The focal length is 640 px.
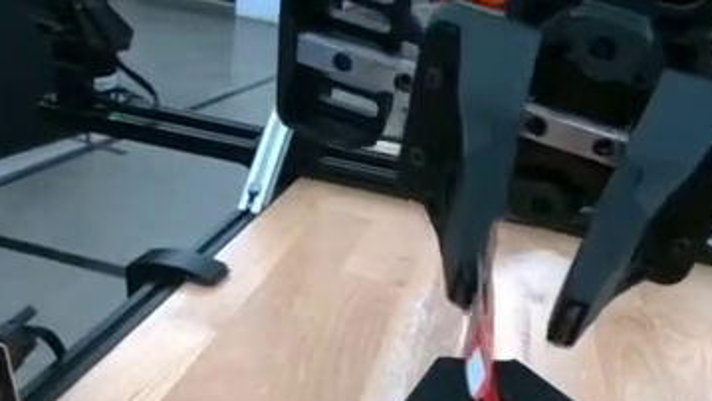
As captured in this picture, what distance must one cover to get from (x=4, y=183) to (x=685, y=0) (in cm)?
263.2

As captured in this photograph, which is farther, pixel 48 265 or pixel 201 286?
pixel 48 265

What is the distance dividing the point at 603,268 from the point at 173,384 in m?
0.264

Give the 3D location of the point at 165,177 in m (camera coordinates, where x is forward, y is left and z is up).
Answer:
(2.694, 0.753, 0.084)

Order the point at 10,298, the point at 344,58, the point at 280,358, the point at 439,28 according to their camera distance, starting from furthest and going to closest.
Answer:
the point at 10,298 → the point at 280,358 → the point at 344,58 → the point at 439,28

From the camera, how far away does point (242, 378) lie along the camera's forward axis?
1.133 feet

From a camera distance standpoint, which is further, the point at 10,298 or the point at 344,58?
the point at 10,298

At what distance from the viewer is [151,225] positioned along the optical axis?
7.411 feet

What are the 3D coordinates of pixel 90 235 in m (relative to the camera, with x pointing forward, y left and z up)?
(2.141, 0.838, -0.116)

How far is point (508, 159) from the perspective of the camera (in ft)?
0.481

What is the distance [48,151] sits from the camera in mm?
2777

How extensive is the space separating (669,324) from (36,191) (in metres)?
2.371

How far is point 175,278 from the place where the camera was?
1.425 ft

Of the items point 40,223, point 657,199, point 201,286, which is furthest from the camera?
point 40,223

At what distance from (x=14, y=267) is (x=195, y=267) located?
1707 millimetres

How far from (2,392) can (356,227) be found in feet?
1.048

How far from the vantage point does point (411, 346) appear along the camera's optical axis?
0.394 meters

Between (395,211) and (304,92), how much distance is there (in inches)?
15.19

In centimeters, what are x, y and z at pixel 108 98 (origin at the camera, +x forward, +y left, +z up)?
(72.0, 25.8, 10.5)

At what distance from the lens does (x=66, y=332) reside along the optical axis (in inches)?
14.18

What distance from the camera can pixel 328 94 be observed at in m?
0.217

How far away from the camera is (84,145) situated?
9.555ft

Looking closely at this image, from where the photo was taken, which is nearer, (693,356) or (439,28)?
(439,28)
